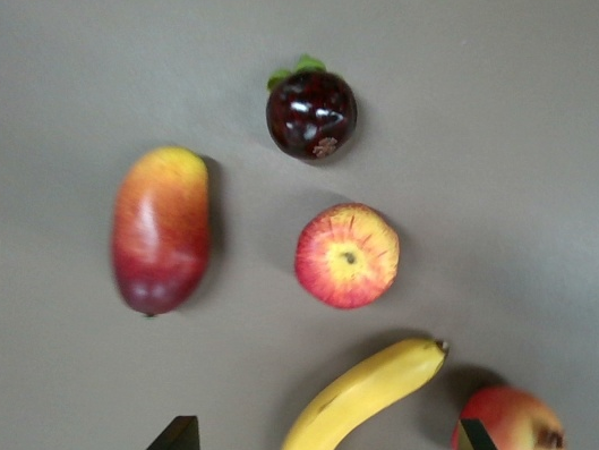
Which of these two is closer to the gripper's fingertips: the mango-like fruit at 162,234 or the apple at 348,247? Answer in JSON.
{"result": "apple"}

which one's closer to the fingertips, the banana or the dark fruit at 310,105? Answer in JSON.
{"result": "banana"}

